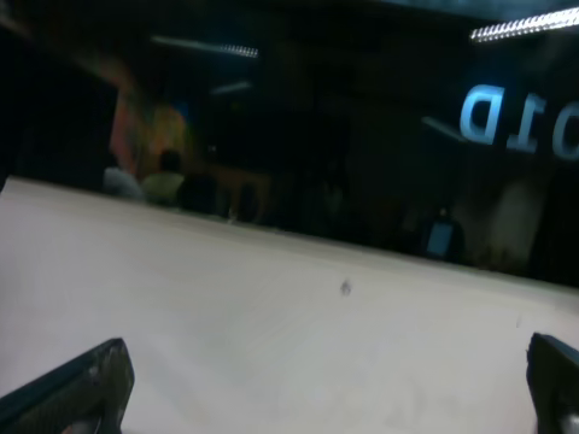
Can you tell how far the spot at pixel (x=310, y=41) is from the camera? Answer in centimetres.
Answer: 65.7 cm
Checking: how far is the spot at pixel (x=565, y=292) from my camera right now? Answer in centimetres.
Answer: 59.5 cm
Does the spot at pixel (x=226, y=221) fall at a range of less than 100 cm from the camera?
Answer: Yes
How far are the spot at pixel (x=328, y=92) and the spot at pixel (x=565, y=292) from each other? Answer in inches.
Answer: 20.0 in
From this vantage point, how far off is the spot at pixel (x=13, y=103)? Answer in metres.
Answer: 0.755 m
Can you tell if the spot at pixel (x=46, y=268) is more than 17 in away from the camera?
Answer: Yes
